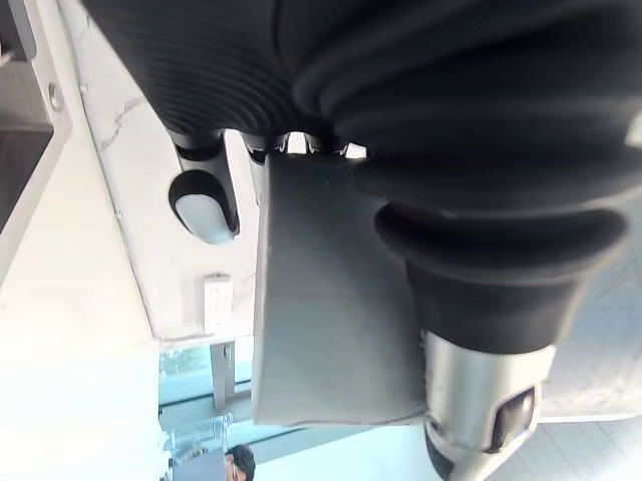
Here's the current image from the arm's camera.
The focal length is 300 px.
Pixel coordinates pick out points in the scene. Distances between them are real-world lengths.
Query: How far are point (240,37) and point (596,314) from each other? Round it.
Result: 11 centimeters
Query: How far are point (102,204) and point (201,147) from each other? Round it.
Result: 58 centimeters
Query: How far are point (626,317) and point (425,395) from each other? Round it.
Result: 6 centimeters
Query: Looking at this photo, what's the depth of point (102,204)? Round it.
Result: 55 centimeters
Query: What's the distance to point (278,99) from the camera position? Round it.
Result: 7 centimeters
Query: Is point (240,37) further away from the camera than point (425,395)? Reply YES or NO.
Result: NO
